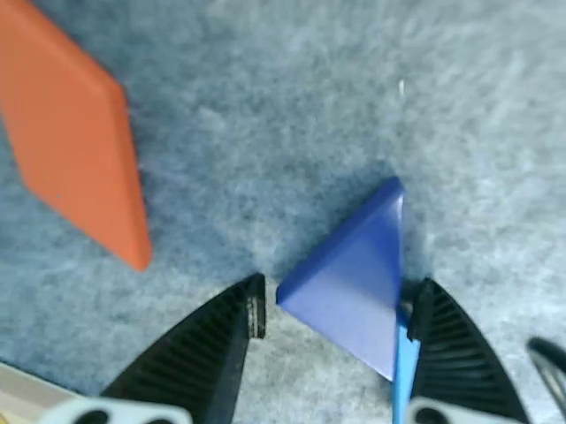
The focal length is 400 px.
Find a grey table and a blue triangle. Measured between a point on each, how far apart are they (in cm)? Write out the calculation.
Grey table: at (292, 106), depth ≈ 9.7 cm
Blue triangle: at (354, 265), depth ≈ 10.6 cm
Offset across the image ≈ 4.3 cm
Depth offset = 10.6 - 9.7 = 0.9 cm
Straight-line distance = √(offset across the image² + depth offset²) = √(4.3² + 0.9²) = 4.4 cm
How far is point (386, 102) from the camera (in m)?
0.096
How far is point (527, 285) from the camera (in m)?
0.118
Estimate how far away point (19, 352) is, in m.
0.135
